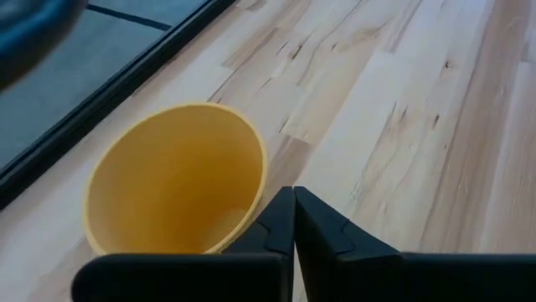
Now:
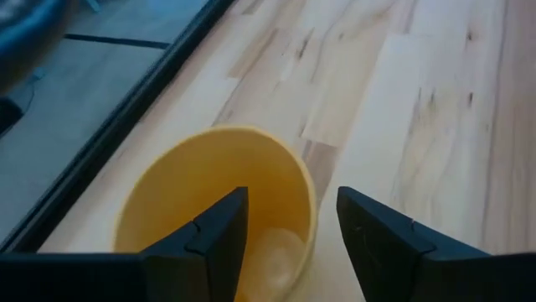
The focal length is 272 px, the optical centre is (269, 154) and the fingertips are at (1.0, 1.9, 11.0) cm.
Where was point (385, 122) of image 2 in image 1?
[359, 129]
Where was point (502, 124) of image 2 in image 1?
[458, 146]
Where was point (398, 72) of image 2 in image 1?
[378, 86]
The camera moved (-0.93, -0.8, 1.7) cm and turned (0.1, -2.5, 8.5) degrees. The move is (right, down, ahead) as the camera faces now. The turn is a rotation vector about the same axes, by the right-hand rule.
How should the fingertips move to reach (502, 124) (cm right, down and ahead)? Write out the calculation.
In image 1: (458, 146)
Lens distortion: small
With the camera's turn undone = (458, 146) rotated by (-0.1, 2.5, -8.5) degrees = (473, 117)
Shift in x = 473 − 502 = -29 px
Pixels from centre = 473 − 269 = 204 px
Depth = (focal length × move right − pixels from centre × move ahead) / shift = (272 × (-0.93) − 204 × 1.7) / (-29) = (-252.96 − 346.8) / (-29) = -599.76 / (-29) = 20.7 cm
Right of the camera ≈ 18.0 cm
Down from the camera ≈ -2.3 cm
Offset = (right, down, depth) − fingertips = (18.0, -2.3, 20.7) − (1.0, 1.9, 11.0) = (17.0, -4.2, 9.7) cm
Between the fingers? no
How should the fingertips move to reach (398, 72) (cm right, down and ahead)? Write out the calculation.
In image 1: (378, 86)
Lens distortion: small
With the camera's turn undone = (378, 86) rotated by (-0.1, 2.5, -8.5) degrees = (380, 69)
Shift in x = 380 − 398 = -18 px
Pixels from centre = 380 − 269 = 111 px
Depth = (focal length × move right − pixels from centre × move ahead) / shift = (272 × (-0.93) − 111 × 1.7) / (-18) = (-252.96 − 188.7) / (-18) = -441.66 / (-18) = 24.5 cm
Right of the camera = (x − centre x) × depth / focal length = (398 − 269) × 24.5 / 272 = 11.6 cm
Down from the camera = (y − centre y) × depth / focal length = (72 − 154) × 24.5 / 272 = -7.4 cm
Offset = (right, down, depth) − fingertips = (11.6, -7.4, 24.5) − (1.0, 1.9, 11.0) = (10.6, -9.3, 13.5) cm
Between the fingers? no
